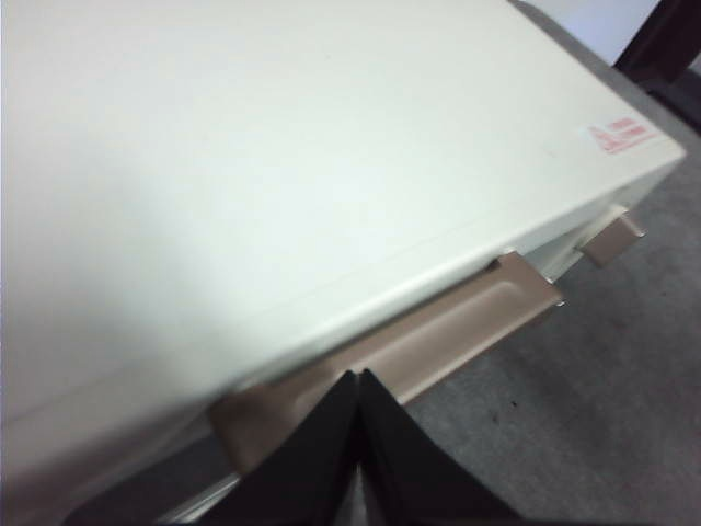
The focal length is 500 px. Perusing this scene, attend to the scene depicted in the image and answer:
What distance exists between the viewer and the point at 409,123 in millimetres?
216

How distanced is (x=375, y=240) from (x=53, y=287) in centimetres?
9.5

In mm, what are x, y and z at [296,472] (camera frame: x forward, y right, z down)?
(78, -10, 33)

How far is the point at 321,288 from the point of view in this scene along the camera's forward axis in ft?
0.500

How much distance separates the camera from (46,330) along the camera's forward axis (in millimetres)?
123

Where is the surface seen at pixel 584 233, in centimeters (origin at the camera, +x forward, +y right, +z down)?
(29.1, 13.1, -1.7)

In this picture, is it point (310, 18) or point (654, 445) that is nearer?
point (310, 18)

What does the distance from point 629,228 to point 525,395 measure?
0.173 m

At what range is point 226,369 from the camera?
0.438 ft

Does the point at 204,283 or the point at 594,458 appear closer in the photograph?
the point at 204,283

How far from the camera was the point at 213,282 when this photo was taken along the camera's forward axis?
0.469 ft

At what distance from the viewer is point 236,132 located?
18.3 cm

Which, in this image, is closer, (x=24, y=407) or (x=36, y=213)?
(x=24, y=407)

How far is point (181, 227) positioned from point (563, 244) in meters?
0.218

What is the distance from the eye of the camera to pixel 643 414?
0.425 metres

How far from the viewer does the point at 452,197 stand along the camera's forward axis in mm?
195

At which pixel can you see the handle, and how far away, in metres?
(438, 341), 0.171 metres

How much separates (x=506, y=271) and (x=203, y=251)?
0.387 feet
